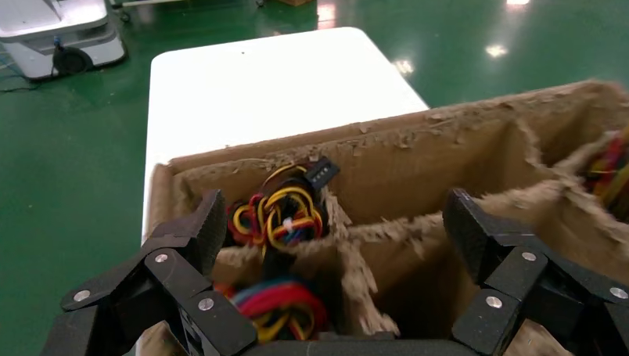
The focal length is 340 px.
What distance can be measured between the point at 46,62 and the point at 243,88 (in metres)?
2.028

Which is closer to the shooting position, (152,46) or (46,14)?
(46,14)

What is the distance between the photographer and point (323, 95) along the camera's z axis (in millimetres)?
755

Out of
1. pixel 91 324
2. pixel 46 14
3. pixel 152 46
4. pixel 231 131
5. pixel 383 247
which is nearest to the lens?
pixel 91 324

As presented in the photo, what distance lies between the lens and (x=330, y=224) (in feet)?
0.737

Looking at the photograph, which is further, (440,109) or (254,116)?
(254,116)

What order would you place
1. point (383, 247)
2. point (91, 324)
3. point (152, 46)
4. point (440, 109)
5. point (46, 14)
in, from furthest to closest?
point (152, 46) > point (46, 14) > point (440, 109) > point (383, 247) > point (91, 324)

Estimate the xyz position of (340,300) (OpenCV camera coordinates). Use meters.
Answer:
(0.017, 0.079, 0.219)

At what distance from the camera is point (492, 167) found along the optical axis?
1.046ft

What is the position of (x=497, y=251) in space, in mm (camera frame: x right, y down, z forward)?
(58, 23, 107)

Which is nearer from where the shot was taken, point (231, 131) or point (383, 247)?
point (383, 247)

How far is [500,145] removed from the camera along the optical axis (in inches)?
12.08

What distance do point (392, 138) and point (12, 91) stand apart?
8.798 ft

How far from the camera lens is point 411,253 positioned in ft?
0.774

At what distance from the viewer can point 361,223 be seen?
1.114 ft

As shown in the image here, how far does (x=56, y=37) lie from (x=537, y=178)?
8.379ft

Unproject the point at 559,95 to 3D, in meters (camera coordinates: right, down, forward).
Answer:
(0.215, -0.073, 0.299)

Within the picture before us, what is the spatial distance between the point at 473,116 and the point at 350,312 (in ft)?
0.625

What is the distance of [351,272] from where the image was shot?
206 millimetres

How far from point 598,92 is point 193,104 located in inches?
26.60

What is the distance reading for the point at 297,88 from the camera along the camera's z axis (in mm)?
771

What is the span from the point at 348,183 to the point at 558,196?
157 millimetres

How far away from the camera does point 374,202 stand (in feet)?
1.058
